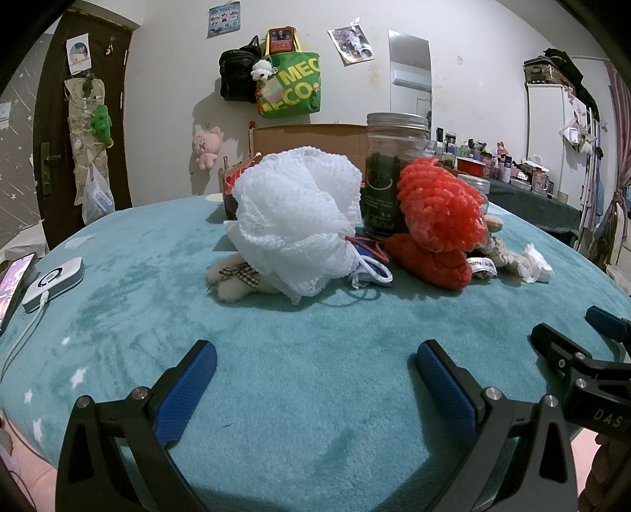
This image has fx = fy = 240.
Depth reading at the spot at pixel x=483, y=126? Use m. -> 1.178
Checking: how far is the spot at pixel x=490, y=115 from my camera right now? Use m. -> 1.130
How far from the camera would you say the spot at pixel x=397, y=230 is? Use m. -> 0.207
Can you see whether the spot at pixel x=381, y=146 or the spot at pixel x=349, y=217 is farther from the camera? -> spot at pixel x=381, y=146
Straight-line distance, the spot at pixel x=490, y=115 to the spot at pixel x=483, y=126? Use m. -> 0.134
